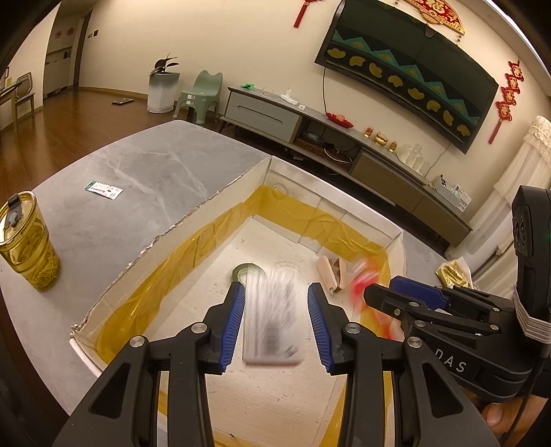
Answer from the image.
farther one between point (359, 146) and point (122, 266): point (359, 146)
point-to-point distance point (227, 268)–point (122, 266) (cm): 15
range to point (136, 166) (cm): 37
